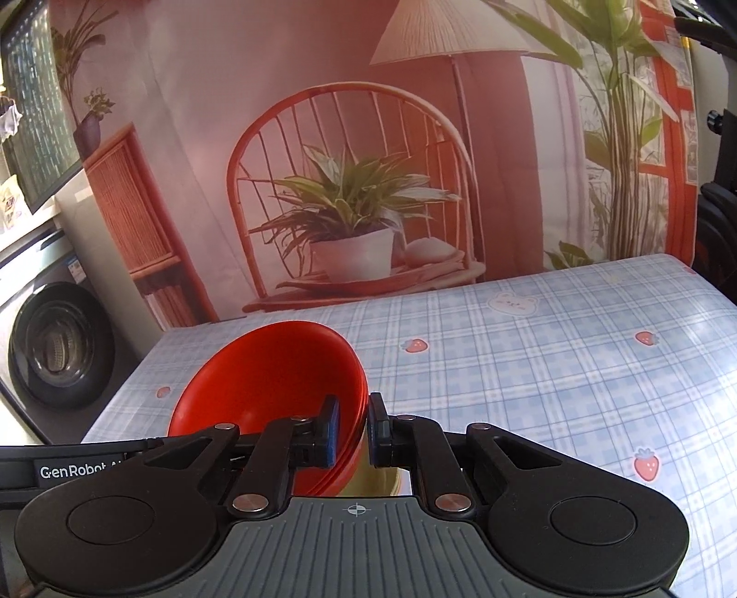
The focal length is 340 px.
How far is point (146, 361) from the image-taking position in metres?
0.542

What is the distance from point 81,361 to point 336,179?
4.122 feet

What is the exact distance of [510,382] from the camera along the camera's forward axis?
0.997 feet

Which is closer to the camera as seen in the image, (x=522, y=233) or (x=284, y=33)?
(x=284, y=33)

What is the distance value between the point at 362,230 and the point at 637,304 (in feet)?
1.425

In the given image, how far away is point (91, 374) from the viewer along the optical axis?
3.449 feet

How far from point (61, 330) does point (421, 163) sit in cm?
143.6

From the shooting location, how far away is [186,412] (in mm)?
167

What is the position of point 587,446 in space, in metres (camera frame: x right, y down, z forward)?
(0.187, 0.101, 0.218)

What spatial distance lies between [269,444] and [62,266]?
4.860 ft

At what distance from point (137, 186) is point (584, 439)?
0.780m

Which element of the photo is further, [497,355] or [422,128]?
[422,128]

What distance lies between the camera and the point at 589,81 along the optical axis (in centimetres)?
34.8

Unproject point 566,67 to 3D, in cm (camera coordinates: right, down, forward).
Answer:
(32.6, -39.4, 34.5)

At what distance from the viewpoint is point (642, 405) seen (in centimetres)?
22.1

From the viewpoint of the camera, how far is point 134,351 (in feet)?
4.391

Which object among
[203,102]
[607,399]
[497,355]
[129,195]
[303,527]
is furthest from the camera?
[129,195]

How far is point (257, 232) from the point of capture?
1.907 feet

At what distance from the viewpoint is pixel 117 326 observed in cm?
126.2

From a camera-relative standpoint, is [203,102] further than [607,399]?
Yes

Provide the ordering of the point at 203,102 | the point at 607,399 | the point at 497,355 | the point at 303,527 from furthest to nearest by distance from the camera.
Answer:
the point at 203,102 → the point at 497,355 → the point at 607,399 → the point at 303,527

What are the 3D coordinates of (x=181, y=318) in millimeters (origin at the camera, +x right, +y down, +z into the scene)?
(-397, -9, 713)

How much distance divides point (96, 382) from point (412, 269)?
1264 millimetres
